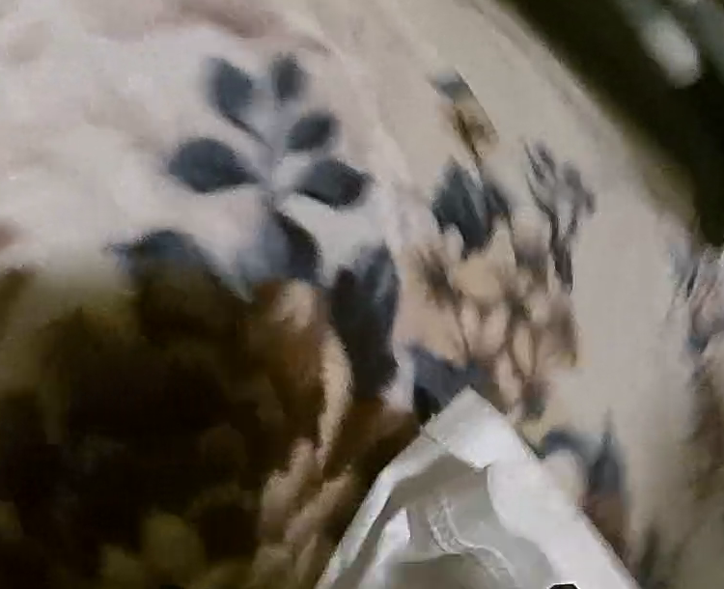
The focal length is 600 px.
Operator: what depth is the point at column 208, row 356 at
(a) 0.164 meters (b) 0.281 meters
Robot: (a) 0.164 meters
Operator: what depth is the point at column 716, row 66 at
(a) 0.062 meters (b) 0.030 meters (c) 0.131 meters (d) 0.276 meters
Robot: (d) 0.276 meters
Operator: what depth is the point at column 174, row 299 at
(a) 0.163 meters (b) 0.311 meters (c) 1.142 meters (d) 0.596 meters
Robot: (a) 0.163 meters
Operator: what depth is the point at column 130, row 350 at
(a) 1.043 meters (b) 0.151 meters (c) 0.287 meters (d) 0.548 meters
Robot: (b) 0.151 meters
